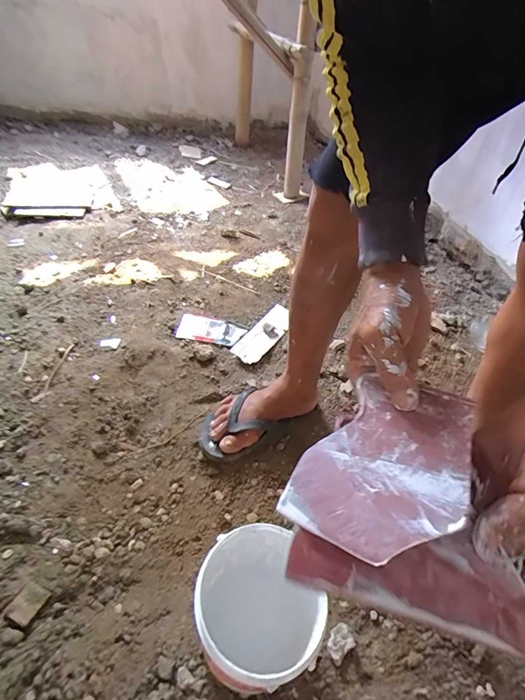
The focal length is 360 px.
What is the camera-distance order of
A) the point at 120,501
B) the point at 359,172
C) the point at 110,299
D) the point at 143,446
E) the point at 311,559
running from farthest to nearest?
1. the point at 110,299
2. the point at 143,446
3. the point at 120,501
4. the point at 359,172
5. the point at 311,559

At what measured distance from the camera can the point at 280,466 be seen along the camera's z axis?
0.708 meters

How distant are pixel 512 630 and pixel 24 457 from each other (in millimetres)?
738

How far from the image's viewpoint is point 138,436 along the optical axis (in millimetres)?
728

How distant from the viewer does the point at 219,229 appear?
131.7 cm

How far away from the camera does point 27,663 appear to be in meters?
0.485

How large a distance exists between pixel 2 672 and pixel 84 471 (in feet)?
0.883

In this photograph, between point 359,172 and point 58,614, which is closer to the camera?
point 359,172

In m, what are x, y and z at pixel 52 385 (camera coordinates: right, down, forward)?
(-0.452, 0.074, 0.786)

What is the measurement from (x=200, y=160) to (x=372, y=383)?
1806 millimetres

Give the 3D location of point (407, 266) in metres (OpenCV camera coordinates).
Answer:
(0.130, -0.076, 0.325)

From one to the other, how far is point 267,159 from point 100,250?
1081 millimetres

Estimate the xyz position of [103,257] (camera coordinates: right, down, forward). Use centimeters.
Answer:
(-50.8, -29.6, 114.9)

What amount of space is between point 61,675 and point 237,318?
2.467 ft

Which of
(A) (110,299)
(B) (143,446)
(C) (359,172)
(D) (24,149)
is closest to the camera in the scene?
(C) (359,172)

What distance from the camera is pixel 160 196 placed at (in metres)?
1.477

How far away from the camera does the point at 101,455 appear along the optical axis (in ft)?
2.271

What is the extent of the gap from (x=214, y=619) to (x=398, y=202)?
0.565 m

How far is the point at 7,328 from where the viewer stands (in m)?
0.895

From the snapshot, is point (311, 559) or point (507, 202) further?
point (507, 202)

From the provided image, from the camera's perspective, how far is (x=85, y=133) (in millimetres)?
1771

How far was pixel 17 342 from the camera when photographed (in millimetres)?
867

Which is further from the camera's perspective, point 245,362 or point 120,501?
point 245,362
